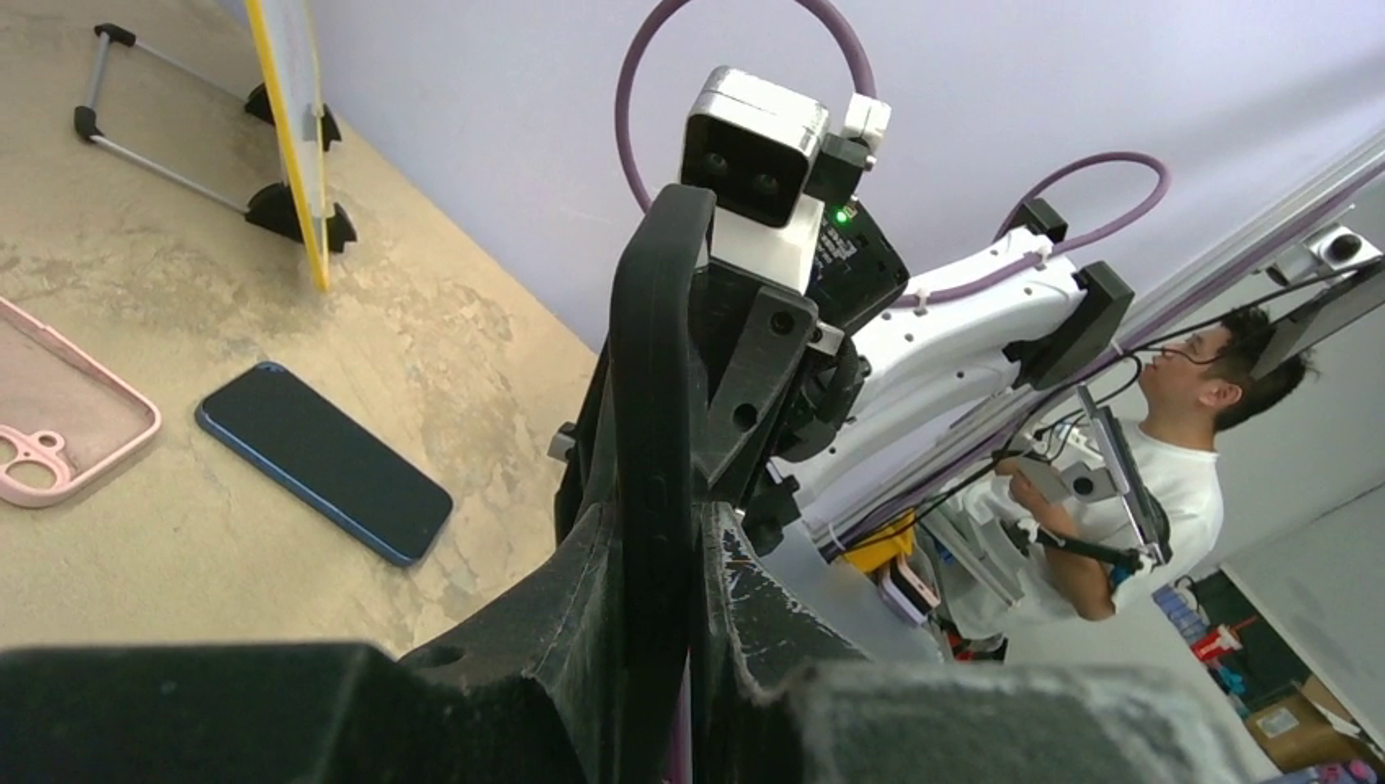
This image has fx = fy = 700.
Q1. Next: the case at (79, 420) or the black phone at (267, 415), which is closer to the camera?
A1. case

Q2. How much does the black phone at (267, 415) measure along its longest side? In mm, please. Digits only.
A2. 147

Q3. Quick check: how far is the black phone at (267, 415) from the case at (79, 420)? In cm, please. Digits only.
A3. 8.6

